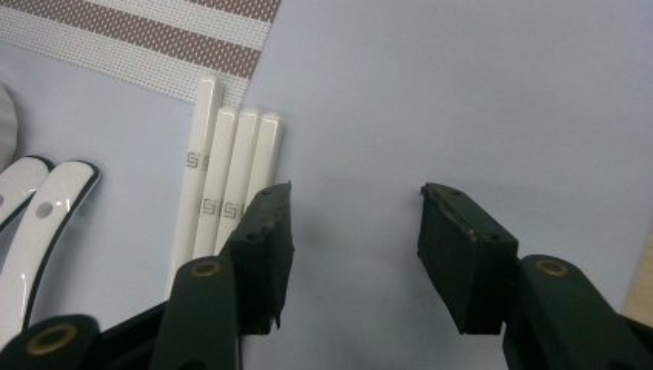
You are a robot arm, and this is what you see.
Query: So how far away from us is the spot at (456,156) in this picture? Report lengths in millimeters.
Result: 111 millimetres
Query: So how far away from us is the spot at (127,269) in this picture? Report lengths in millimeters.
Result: 123 millimetres
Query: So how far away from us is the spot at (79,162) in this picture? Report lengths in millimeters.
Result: 125 millimetres
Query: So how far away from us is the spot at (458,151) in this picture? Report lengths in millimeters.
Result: 111 millimetres
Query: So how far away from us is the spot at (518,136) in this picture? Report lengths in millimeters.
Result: 109 millimetres
